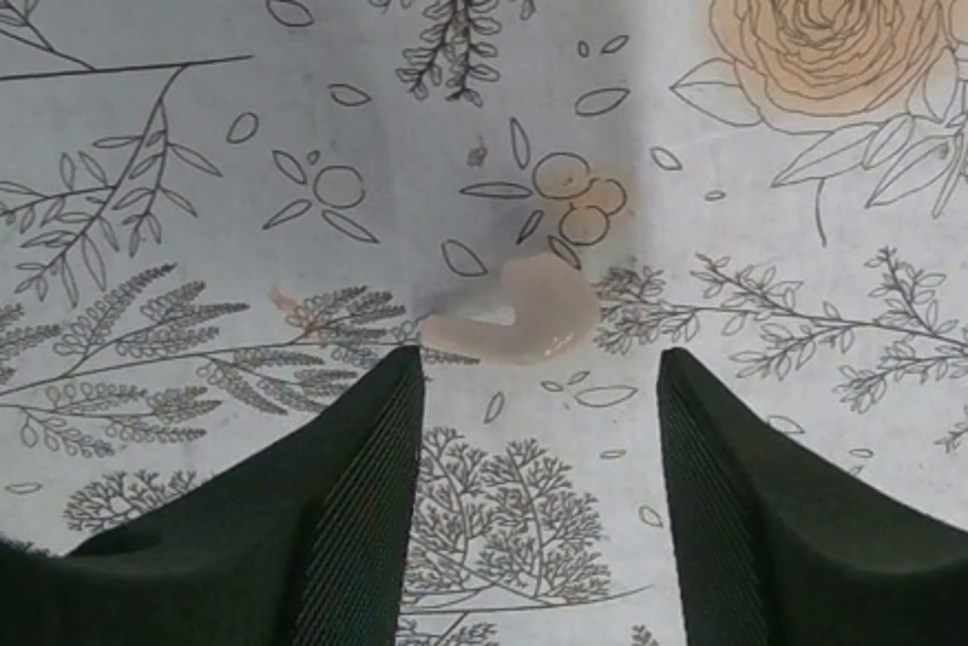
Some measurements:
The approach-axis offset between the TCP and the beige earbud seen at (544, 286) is 0.7 inches.
